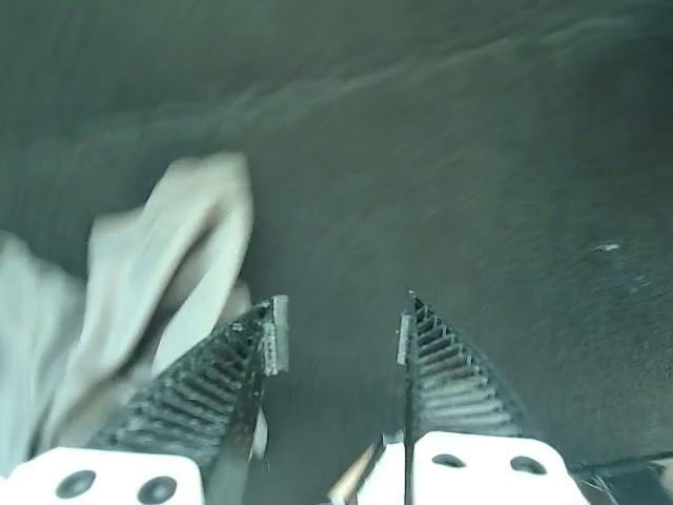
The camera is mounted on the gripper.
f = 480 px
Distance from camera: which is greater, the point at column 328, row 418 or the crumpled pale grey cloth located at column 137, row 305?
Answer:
point at column 328, row 418
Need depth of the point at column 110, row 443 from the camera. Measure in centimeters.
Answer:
8.2
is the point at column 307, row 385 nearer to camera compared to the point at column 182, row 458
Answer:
Nope.
